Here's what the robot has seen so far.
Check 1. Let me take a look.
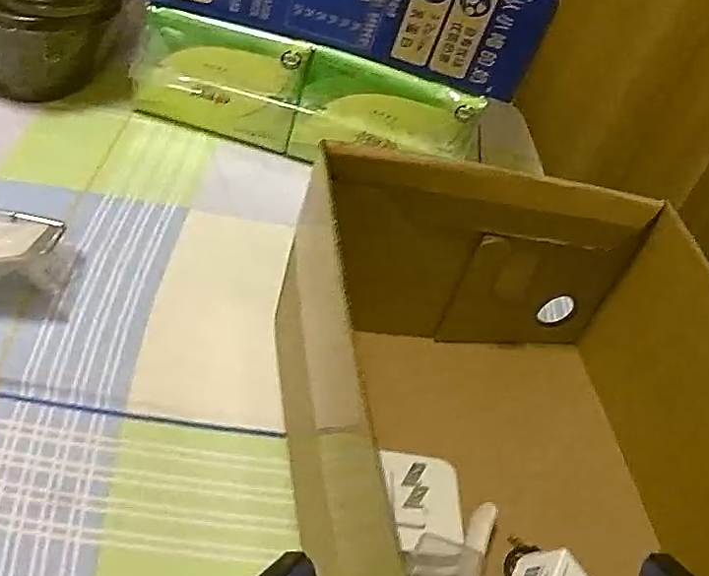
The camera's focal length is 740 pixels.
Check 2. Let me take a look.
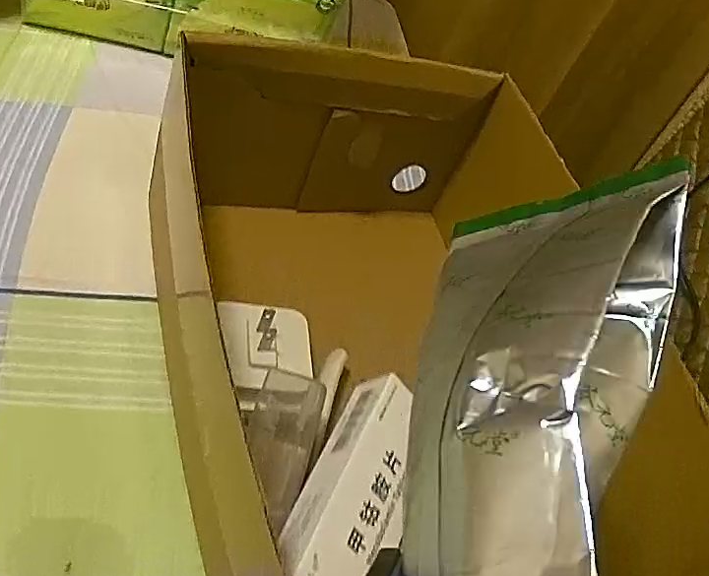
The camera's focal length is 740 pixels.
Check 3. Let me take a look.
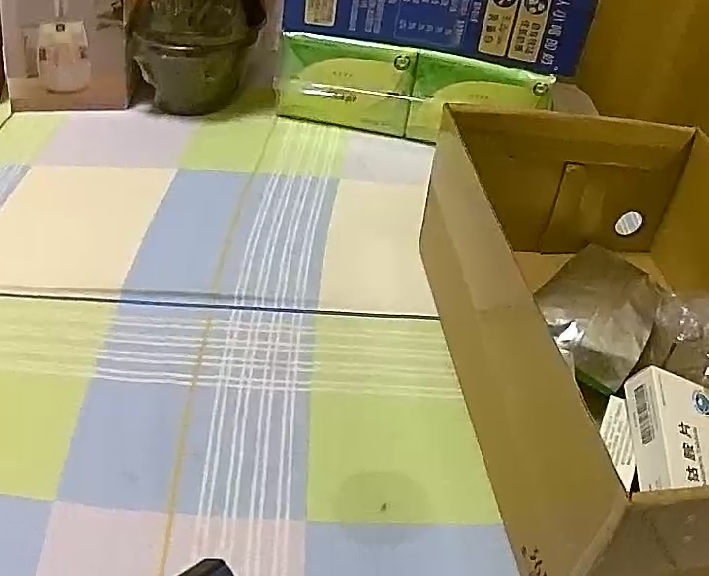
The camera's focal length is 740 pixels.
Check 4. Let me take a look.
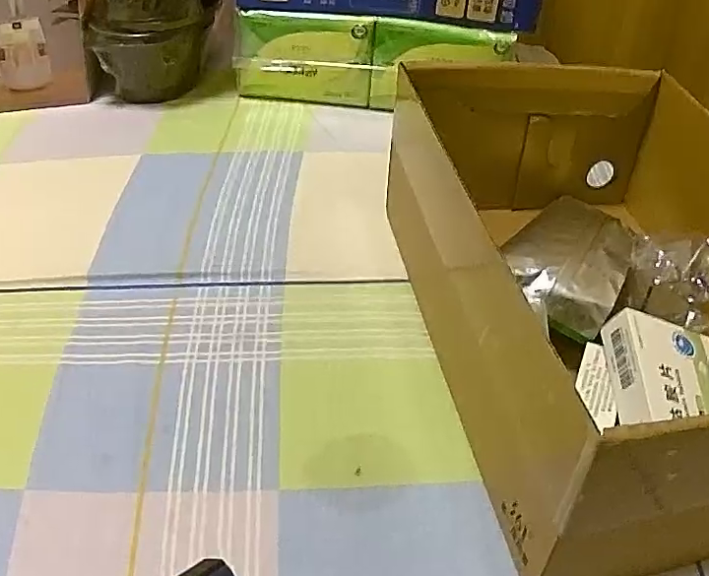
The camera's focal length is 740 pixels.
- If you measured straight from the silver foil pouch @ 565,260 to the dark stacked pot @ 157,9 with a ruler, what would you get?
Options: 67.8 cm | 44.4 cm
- 44.4 cm
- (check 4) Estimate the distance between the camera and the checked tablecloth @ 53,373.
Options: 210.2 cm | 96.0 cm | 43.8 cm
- 43.8 cm
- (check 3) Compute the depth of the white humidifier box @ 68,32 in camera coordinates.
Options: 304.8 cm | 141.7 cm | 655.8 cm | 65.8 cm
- 65.8 cm
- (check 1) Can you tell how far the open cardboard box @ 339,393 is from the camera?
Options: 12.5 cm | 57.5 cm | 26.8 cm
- 26.8 cm
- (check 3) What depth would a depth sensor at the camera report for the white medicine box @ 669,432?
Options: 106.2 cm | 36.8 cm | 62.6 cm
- 36.8 cm
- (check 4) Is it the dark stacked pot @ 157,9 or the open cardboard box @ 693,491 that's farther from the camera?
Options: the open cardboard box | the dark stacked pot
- the dark stacked pot
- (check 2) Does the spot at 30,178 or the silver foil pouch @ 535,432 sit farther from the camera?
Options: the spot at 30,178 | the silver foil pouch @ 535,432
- the spot at 30,178
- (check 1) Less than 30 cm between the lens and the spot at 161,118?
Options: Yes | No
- No
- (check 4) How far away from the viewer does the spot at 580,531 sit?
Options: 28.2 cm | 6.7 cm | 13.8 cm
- 28.2 cm
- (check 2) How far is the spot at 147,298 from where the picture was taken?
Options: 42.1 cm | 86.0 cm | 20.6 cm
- 42.1 cm
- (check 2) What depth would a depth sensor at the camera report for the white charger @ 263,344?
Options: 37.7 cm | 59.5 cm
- 37.7 cm
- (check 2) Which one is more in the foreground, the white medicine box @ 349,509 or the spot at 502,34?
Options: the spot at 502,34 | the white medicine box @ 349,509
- the white medicine box @ 349,509
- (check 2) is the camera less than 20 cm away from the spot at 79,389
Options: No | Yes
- No
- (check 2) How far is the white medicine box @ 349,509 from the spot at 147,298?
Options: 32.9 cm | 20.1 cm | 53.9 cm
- 20.1 cm
